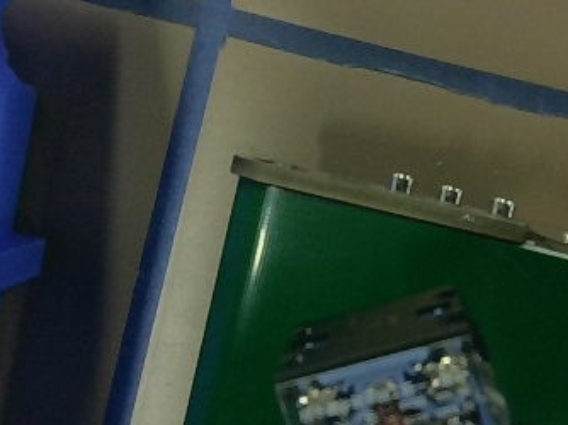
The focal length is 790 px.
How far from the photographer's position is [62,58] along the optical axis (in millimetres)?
287

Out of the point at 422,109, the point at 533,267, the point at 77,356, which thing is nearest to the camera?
the point at 533,267

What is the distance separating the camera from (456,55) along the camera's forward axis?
0.891 ft

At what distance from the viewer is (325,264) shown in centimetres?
21.4

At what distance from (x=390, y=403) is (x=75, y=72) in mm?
186

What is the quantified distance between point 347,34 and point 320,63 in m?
0.014

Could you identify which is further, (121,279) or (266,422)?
(121,279)

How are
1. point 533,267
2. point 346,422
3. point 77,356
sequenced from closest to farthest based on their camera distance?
point 346,422 → point 533,267 → point 77,356

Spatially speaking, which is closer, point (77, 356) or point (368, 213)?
point (368, 213)

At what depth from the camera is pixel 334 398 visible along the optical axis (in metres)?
0.154

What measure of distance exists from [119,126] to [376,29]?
3.85 inches

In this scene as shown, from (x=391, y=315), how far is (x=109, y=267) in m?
0.150

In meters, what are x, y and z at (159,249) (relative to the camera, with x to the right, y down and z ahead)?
(-0.045, 0.013, 0.289)

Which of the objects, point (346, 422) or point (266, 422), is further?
point (266, 422)

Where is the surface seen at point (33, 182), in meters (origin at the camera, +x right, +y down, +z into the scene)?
(-0.090, -0.011, 0.291)

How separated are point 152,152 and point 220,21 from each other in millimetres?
53

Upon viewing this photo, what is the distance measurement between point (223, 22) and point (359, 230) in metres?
0.108

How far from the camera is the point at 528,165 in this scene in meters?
0.272

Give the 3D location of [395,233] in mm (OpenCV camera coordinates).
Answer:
(30, 6, 210)

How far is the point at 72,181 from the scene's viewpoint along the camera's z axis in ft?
0.952

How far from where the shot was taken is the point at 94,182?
0.950 ft

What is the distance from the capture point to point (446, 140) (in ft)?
0.901

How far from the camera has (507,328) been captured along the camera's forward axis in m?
0.209
